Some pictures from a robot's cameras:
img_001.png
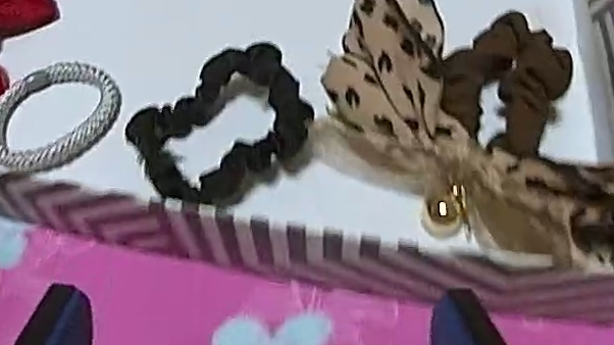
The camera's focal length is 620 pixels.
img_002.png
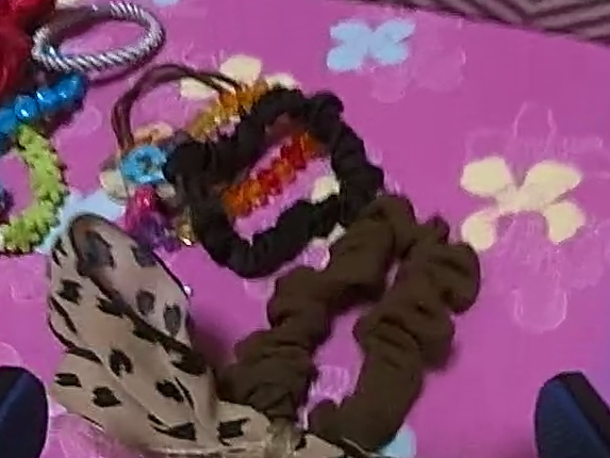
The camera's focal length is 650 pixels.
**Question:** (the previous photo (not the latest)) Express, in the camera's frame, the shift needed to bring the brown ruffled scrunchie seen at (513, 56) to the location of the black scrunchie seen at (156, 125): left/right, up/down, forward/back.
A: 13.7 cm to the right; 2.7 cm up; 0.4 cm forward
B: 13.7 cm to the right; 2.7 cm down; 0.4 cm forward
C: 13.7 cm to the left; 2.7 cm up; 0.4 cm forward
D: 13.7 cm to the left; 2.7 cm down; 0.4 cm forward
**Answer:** D

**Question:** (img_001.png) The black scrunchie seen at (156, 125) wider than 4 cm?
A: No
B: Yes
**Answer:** B

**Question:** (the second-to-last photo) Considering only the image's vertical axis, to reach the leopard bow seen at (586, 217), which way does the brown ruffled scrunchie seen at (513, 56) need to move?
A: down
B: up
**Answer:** A

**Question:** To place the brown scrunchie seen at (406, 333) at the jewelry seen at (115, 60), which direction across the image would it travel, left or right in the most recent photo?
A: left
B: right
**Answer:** A

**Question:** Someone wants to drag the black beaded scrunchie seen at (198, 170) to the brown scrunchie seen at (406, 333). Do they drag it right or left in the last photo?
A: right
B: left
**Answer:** A

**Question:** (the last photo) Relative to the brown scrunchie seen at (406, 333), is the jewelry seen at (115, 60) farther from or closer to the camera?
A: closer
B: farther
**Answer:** B

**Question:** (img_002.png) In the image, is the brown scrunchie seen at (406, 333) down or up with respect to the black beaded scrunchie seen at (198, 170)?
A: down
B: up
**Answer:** A

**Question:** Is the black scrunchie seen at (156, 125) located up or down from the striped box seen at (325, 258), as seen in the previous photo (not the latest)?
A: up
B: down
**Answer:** A

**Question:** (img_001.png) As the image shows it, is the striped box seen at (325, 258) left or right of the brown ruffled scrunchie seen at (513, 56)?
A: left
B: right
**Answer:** A

